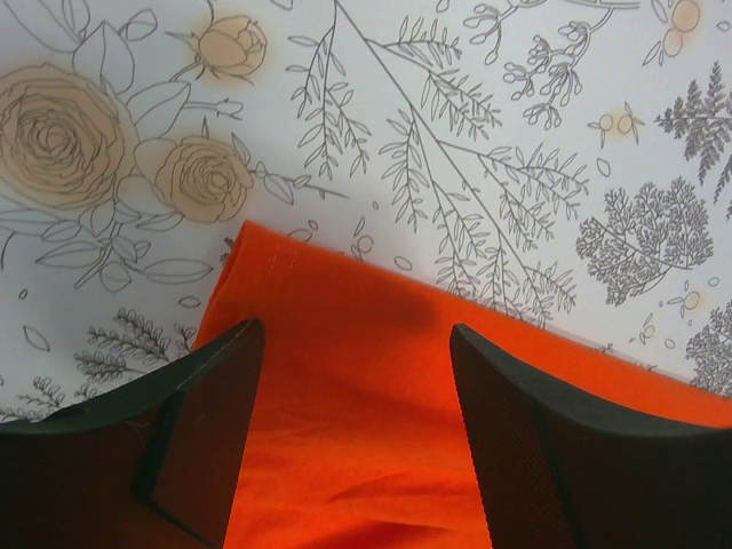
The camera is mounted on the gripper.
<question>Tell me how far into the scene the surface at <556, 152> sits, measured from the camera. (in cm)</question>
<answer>16.8 cm.</answer>
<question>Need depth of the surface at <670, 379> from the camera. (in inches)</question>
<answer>8.5 in.</answer>
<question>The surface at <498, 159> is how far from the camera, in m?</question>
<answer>0.163 m.</answer>
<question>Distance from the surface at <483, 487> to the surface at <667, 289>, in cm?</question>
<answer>15.2 cm.</answer>
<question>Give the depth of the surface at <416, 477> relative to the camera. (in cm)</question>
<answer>18.9 cm.</answer>
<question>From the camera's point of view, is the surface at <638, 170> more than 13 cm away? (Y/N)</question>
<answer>Y.</answer>
